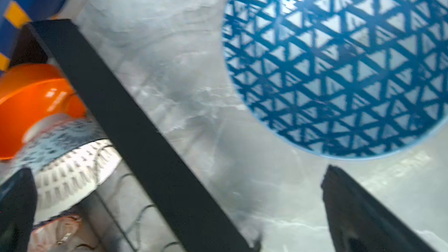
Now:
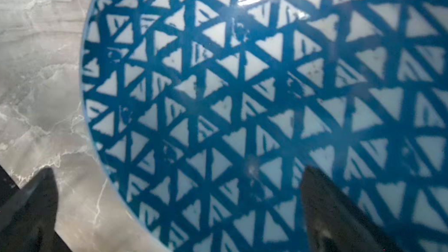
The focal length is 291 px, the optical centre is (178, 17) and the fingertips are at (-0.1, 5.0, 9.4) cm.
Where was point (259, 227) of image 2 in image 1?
[330, 126]
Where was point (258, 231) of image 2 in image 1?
[329, 128]
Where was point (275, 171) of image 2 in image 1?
[341, 102]
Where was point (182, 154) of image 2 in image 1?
[276, 86]
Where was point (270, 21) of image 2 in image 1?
[330, 8]
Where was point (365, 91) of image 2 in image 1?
[396, 42]
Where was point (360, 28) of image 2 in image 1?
[386, 4]
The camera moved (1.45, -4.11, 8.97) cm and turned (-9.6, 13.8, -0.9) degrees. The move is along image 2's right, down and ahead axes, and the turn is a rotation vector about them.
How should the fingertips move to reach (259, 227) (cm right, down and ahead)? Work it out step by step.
In image 1: (330, 126)
Lens distortion: small
With the camera's turn undone = (330, 126) rotated by (9.6, -13.8, 0.9) degrees = (244, 68)
Shift in y = 68 - 227 = -159 px
Pixels from centre = 68 - 17 = 51 px
Depth = (focal length × move down - pixels from centre × move ahead) / shift = (291 × (-4.11) - 51 × 8.97) / (-159) = (-1196.01 - 457.47) / (-159) = -1653.48 / (-159) = 10.4 cm
Right of the camera ≈ 2.9 cm
Down from the camera ≈ 7.1 cm
Offset = (right, down, depth) - fingertips = (2.9, 7.1, 10.4) - (-0.1, 5.0, 9.4) = (3.0, 2.1, 1.0) cm
If I closed now, would that point be between the fingertips? no
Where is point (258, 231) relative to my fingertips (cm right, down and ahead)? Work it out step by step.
In image 1: (329, 128)
Lens distortion: small
With the camera's turn undone = (329, 128) rotated by (9.6, -13.8, 0.9) degrees = (243, 70)
Shift in y = 70 - 231 = -161 px
Pixels from centre = 70 - 17 = 53 px
Depth = (focal length × move down - pixels from centre × move ahead) / shift = (291 × (-4.11) - 53 × 8.97) / (-161) = (-1196.01 - 475.41) / (-161) = -1671.42 / (-161) = 10.4 cm
Right of the camera ≈ 2.9 cm
Down from the camera ≈ 7.2 cm
Offset = (right, down, depth) - fingertips = (2.9, 7.2, 10.4) - (-0.1, 5.0, 9.4) = (3.0, 2.2, 1.0) cm
If I closed now, would that point be between the fingertips? no
